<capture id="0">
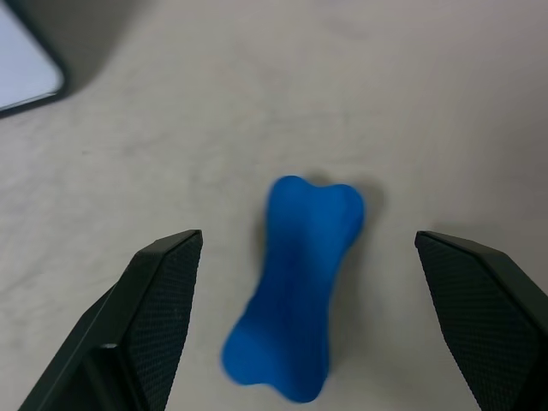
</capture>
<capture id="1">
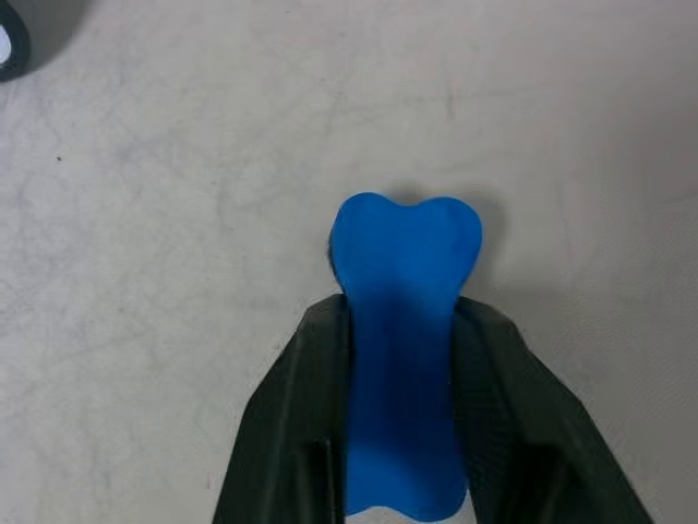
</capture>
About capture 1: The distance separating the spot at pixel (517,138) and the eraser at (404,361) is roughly 0.070 meters.
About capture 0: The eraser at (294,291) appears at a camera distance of 0.107 meters.
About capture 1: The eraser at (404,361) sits 0.089 meters from the camera.
